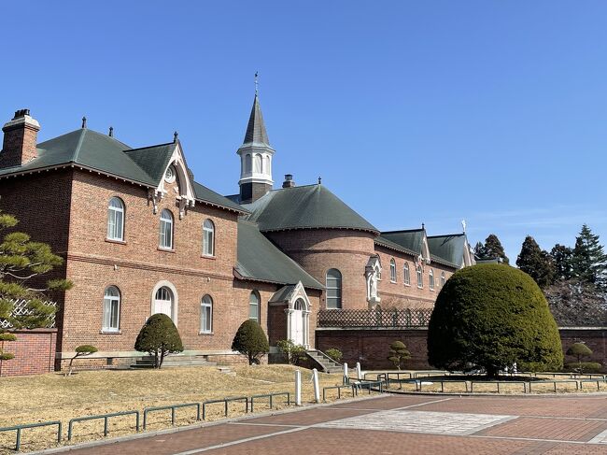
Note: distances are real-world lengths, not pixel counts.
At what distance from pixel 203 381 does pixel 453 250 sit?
4506cm

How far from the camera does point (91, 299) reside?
25.6 m

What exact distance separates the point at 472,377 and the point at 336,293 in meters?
16.7

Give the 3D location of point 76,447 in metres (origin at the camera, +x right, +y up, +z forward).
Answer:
(-4.07, -3.94, 11.87)

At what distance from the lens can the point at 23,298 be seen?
23.4 m

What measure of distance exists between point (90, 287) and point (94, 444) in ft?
46.6

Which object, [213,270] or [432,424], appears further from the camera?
[213,270]

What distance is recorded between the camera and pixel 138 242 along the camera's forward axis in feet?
92.0

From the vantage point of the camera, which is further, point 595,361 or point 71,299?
point 595,361

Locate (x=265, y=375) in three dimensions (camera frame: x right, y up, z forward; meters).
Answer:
(-1.63, -6.36, 28.58)

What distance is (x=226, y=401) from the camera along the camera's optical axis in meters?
16.0

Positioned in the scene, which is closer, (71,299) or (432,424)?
(432,424)

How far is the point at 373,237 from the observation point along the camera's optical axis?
44.8 meters

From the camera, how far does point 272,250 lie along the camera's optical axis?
4206 centimetres

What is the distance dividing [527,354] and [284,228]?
71.1ft

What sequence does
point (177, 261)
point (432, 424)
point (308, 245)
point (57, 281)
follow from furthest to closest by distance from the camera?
point (308, 245) > point (177, 261) > point (57, 281) > point (432, 424)

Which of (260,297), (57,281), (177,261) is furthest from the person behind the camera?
(260,297)

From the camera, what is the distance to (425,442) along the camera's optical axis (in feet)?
39.6

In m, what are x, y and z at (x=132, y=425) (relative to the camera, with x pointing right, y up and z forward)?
(-3.73, -4.30, 14.42)

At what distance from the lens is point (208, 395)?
21062 mm

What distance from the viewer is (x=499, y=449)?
11102 mm

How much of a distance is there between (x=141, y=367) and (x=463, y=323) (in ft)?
42.2

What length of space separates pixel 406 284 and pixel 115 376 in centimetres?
3423
